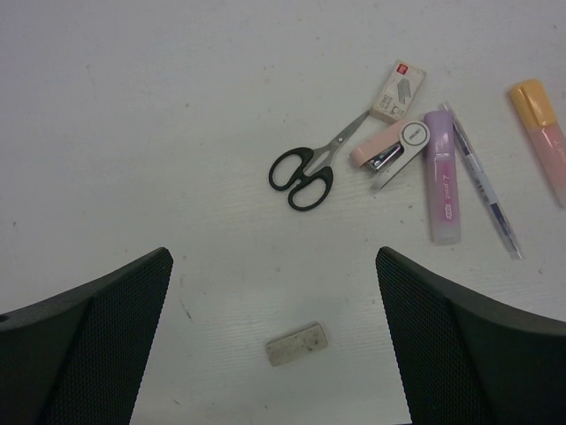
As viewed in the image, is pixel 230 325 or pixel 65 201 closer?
pixel 230 325

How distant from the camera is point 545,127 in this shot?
0.294 meters

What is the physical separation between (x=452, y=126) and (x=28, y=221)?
0.431 metres

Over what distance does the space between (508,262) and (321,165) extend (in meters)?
0.186

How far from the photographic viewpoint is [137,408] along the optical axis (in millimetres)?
325

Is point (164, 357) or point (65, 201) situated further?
point (65, 201)

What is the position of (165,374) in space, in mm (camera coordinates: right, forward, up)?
(-117, 325, -151)

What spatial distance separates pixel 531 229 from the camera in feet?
0.984

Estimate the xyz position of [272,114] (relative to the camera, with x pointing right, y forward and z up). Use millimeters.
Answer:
(-15, 338, 99)

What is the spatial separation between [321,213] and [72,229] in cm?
25.5

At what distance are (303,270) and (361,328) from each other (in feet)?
0.238

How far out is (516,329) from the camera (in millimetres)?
63

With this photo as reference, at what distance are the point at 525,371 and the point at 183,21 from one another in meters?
0.408

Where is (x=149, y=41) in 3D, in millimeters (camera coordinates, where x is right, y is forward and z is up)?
(-148, 362, 185)

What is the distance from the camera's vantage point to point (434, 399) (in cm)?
9.4

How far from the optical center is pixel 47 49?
0.376 m

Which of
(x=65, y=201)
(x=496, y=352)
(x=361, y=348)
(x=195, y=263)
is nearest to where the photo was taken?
(x=496, y=352)

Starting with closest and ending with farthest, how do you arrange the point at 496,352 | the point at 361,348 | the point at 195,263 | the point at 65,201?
the point at 496,352, the point at 361,348, the point at 195,263, the point at 65,201

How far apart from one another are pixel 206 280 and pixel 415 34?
0.310 meters

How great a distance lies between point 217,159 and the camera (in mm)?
340

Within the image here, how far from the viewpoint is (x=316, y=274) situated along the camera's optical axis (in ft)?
1.044

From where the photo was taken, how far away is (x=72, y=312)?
3.20 inches
